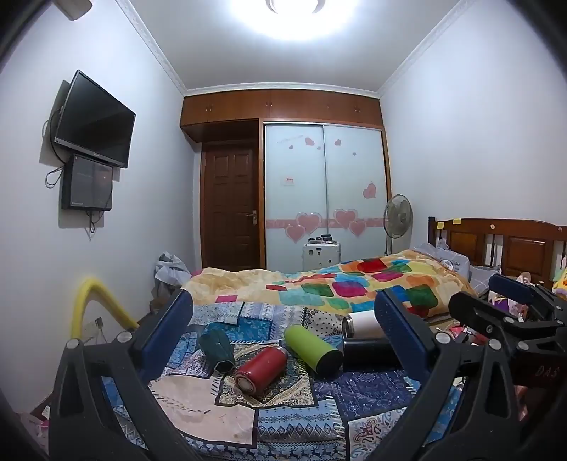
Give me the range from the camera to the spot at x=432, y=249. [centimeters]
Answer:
131.2 cm.
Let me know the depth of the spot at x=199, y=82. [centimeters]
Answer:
208.2 cm.
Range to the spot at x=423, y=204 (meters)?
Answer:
1.783 m.
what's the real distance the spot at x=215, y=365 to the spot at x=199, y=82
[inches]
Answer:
111.2 in.
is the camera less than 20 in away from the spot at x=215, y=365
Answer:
Yes.
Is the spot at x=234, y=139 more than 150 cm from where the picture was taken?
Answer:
Yes.
